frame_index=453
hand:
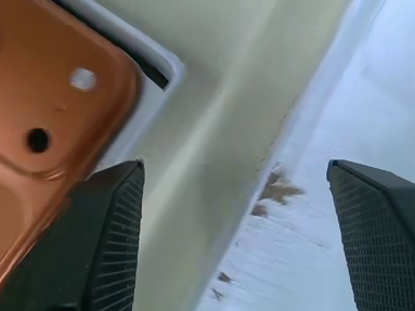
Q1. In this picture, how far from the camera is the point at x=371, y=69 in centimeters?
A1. 15.7

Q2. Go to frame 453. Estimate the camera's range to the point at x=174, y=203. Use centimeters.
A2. 14.6

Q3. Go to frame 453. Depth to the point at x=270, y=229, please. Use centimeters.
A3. 14.7

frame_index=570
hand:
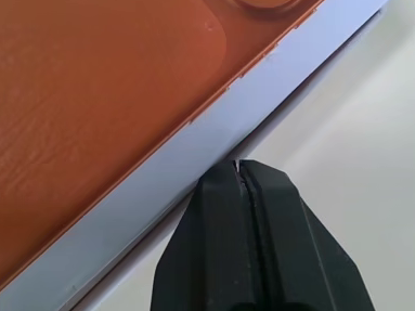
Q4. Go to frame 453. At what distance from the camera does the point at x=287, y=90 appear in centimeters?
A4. 15.4

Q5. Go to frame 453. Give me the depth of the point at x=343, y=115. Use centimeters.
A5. 15.4

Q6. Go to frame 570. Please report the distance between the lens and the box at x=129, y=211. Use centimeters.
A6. 8.1

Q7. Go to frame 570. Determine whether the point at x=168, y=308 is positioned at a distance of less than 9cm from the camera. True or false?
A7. True

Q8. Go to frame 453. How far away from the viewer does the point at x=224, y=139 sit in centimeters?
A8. 15.0

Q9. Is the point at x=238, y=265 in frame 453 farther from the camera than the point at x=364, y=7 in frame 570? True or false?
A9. True

